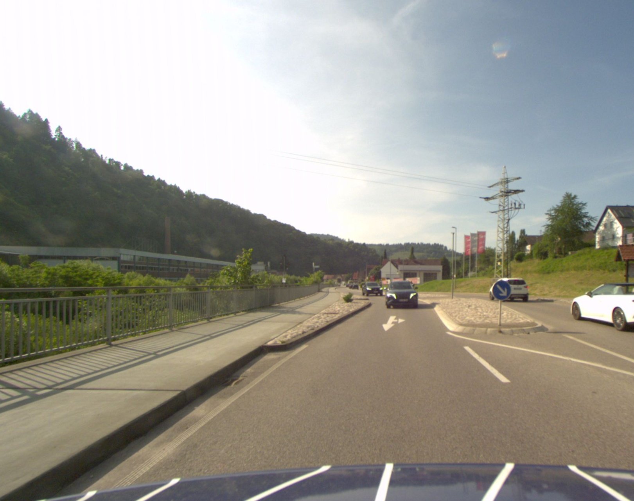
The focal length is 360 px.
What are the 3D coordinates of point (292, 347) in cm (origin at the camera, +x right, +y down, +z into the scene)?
(-51, 236, 880)

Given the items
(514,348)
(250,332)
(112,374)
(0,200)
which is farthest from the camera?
(0,200)

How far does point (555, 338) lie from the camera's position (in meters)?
8.11

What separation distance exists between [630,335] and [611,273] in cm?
4452

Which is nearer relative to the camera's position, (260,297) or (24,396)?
(24,396)

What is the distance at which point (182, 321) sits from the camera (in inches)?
440

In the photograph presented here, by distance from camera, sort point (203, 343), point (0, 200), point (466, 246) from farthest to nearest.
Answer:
point (0, 200) → point (466, 246) → point (203, 343)

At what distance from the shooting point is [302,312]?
17.8 meters

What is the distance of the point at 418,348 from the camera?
8176 mm

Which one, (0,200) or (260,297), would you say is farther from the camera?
(0,200)

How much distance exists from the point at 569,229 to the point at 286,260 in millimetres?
69242

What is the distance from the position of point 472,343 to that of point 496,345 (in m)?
0.66

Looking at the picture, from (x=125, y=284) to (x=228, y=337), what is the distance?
183 ft

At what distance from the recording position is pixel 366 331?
12.1 meters

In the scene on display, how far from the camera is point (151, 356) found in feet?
25.5

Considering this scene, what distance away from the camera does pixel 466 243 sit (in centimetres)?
5297

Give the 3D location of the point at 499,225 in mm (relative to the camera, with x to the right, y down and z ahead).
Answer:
(21141, -2977, 38276)

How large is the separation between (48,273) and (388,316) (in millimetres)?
42402

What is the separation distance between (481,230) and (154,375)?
166 ft

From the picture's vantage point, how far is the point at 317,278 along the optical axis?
5394 centimetres

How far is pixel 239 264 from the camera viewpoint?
18.7 meters

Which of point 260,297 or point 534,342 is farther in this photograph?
point 260,297

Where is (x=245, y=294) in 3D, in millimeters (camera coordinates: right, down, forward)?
(-2901, 1954, 16394)
